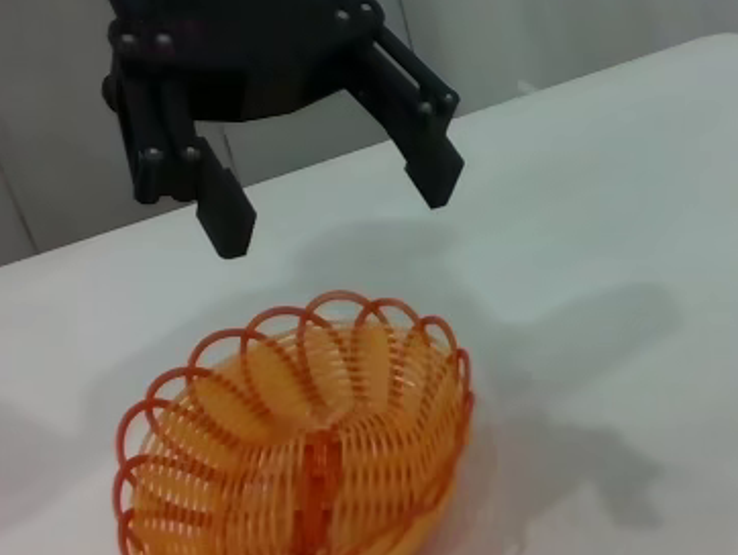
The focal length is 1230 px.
basket position in the image - 296,464
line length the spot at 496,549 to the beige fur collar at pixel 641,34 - Not in frame.
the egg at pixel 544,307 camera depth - Not in frame.
